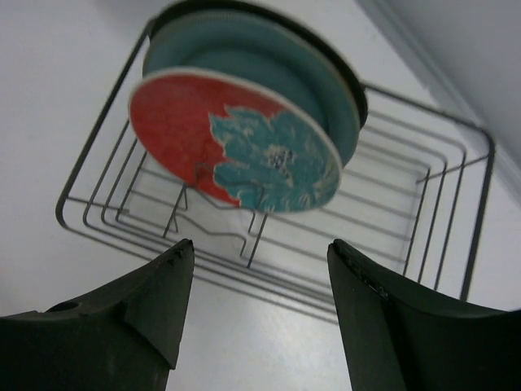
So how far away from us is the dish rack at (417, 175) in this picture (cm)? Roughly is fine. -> ~45 cm
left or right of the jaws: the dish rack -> Right
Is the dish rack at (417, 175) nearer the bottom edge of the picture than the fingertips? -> No
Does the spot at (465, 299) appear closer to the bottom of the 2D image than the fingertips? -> Yes
